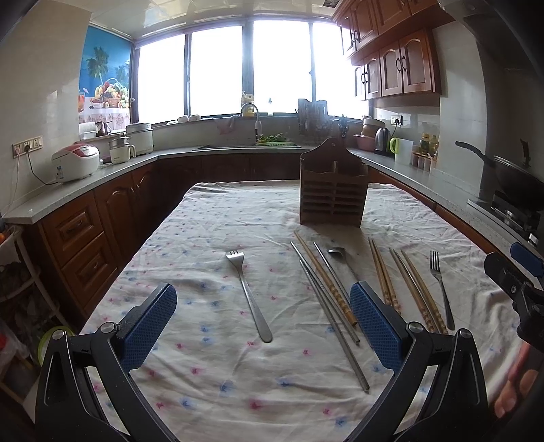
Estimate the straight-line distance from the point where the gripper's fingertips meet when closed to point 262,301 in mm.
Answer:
138

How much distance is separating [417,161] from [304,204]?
1.091 m

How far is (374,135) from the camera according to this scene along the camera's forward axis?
148.5 cm

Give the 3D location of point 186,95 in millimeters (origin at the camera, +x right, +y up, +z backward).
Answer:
(-797, 1367, -1836)

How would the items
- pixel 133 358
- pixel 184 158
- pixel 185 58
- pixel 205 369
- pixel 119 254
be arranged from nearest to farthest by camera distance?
pixel 133 358
pixel 205 369
pixel 119 254
pixel 184 158
pixel 185 58

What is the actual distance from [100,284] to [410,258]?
1257 millimetres

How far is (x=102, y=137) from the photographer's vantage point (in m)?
1.272

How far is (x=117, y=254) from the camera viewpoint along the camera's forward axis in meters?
0.991

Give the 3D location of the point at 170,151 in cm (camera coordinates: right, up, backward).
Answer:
(-76.3, 60.1, -158.0)

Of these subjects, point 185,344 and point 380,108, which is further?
point 380,108

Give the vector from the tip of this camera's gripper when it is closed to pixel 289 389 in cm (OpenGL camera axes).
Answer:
(2.6, -11.6, -1.6)

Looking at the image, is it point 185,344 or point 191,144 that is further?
point 191,144

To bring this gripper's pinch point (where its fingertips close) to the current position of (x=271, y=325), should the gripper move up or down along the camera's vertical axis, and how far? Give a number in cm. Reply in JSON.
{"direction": "down", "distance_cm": 8.2}

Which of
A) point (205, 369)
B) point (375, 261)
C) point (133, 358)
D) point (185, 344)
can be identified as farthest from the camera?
point (375, 261)

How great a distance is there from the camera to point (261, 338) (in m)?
0.202

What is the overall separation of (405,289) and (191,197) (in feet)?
1.956

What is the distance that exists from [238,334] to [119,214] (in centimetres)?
114.8

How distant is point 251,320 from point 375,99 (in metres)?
1.831

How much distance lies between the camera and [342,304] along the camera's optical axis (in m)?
0.237

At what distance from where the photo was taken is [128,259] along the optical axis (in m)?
1.097

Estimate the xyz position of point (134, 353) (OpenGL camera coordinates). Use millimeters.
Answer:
(-50, -52, -60)

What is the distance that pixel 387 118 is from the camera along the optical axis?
1.571 metres

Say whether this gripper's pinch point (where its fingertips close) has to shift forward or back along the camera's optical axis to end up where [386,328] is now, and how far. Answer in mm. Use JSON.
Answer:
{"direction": "back", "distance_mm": 65}

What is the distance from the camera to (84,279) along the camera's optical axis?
714mm

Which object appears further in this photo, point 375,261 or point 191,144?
point 191,144

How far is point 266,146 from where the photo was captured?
145.3 cm

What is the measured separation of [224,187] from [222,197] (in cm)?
10.0
